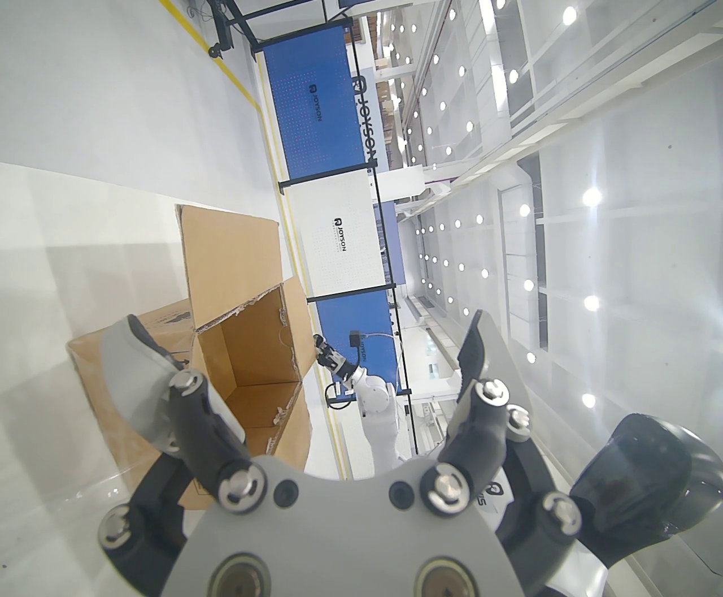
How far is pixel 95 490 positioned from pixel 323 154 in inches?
112.79

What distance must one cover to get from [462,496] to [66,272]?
1.288 feet

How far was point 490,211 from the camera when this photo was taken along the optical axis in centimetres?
595.4

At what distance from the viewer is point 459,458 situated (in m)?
0.069

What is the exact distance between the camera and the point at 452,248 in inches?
295.98

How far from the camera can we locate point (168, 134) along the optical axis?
1.257 meters

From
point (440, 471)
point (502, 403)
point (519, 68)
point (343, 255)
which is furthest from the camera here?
point (519, 68)

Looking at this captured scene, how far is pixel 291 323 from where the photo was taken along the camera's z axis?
0.518 meters

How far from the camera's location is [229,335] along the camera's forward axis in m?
0.542

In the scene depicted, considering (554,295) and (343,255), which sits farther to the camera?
(554,295)

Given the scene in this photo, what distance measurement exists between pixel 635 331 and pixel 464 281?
4.017 m

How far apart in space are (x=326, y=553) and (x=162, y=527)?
4.9 cm

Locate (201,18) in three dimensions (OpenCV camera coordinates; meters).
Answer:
(-0.982, -1.942, 1.674)

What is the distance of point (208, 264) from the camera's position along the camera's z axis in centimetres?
26.2

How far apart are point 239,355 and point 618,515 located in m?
0.670

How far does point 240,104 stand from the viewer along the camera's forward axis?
214.2 centimetres

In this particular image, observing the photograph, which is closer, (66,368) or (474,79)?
(66,368)

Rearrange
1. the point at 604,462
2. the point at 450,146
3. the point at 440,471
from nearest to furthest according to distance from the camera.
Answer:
the point at 440,471
the point at 604,462
the point at 450,146

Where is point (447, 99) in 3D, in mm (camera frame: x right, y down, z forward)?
(2475, -4944, 6339)

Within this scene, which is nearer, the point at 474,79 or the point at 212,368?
the point at 212,368

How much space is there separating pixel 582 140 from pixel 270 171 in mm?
4497

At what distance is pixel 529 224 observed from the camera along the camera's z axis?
16.399 feet

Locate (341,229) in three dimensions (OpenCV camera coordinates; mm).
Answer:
(-38, -750, 2757)
